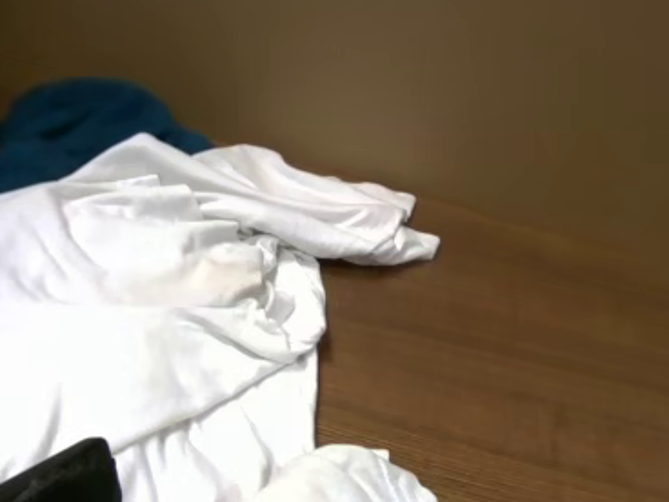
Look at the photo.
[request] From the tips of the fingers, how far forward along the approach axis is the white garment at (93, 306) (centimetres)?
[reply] 20.8 centimetres
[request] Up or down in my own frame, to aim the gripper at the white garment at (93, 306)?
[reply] Down
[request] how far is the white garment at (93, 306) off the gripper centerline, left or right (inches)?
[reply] Left 6.8 inches
